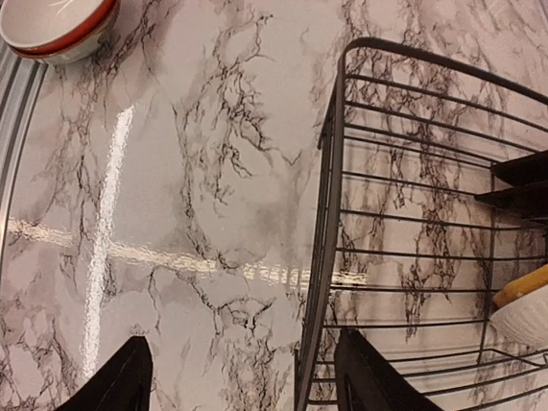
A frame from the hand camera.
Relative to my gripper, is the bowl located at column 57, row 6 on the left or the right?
left
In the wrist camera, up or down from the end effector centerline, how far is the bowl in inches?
up by 5.0
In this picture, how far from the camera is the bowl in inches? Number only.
10.1
